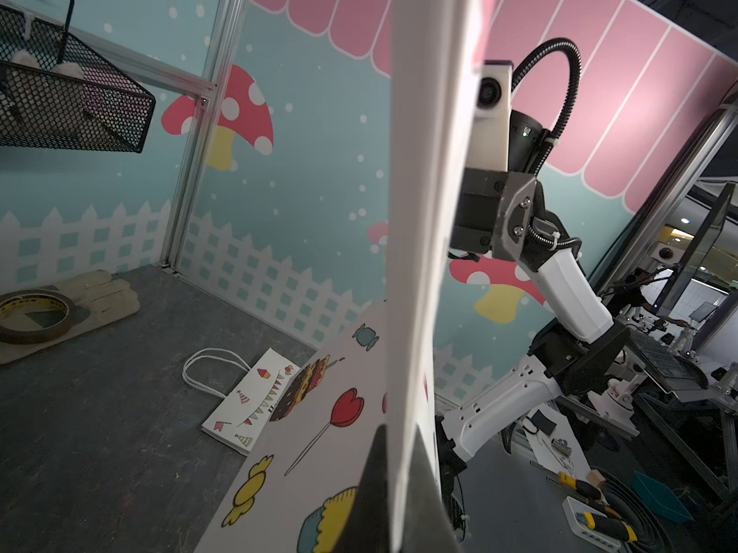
distance from camera to the tape roll at 29,315: 56.4 centimetres
the point at 38,464 vs the folded bag at 251,402 nearer: the point at 38,464
the point at 76,349 distance from viewpoint: 55.8 centimetres
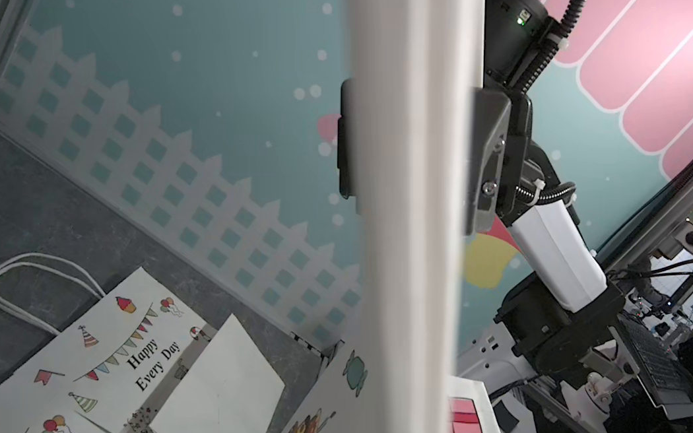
distance from camera to the point at 55,381: 52.0 centimetres
the point at 599,325 vs the point at 182,92 nearer: the point at 599,325
the point at 294,305 distance from viewpoint: 88.1 centimetres
